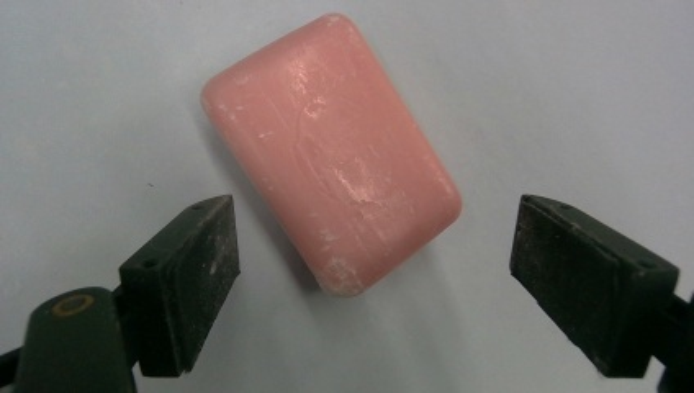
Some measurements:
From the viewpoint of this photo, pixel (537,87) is 15.1cm away.
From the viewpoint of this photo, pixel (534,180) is 14.8cm away.
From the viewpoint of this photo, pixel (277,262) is 12.6cm away.
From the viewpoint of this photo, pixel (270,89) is 9.9cm away.
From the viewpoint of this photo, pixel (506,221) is 14.5cm away.
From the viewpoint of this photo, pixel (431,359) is 13.5cm away.
